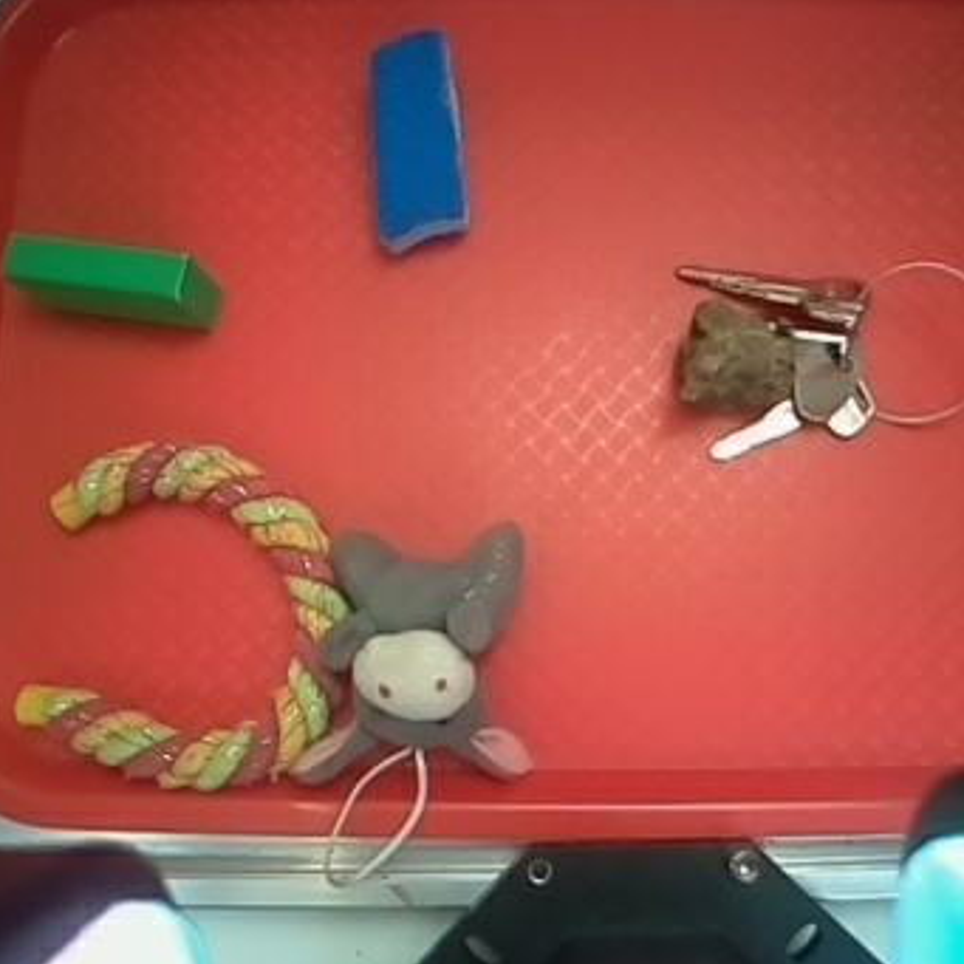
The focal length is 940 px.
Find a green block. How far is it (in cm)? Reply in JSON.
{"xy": [69, 275], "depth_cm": 27.4}
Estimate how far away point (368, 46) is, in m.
0.311
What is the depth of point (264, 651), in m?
0.286
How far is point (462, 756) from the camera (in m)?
0.275
